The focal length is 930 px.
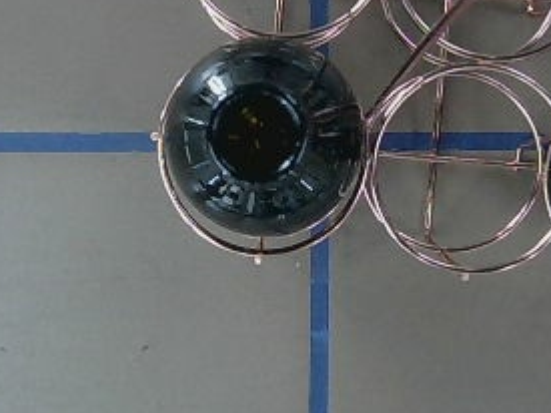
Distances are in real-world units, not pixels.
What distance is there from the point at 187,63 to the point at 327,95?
18.0 centimetres

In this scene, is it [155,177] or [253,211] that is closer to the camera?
[253,211]

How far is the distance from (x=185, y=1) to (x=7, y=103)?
106 millimetres

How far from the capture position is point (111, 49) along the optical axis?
0.481 meters

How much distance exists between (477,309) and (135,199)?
0.624ft

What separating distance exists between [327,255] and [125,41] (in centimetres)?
15.3

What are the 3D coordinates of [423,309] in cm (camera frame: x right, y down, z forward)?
(7.9, 5.5, 49.1)

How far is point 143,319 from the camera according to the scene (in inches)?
19.53

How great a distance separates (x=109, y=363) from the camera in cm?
49.9

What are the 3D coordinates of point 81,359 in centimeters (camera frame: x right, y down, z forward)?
(-10.2, 8.1, 49.9)

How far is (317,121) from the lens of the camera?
0.303 metres

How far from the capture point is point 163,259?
49.2 centimetres

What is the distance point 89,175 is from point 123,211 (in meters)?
0.026

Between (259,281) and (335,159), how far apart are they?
0.187 meters

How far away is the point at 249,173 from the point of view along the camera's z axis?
0.233 metres

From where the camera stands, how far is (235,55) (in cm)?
32.5

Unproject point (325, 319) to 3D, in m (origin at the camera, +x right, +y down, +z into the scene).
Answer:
(0.027, 0.060, 0.493)

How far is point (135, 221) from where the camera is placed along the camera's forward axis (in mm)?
491

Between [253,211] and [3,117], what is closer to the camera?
[253,211]

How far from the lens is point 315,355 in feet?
1.626
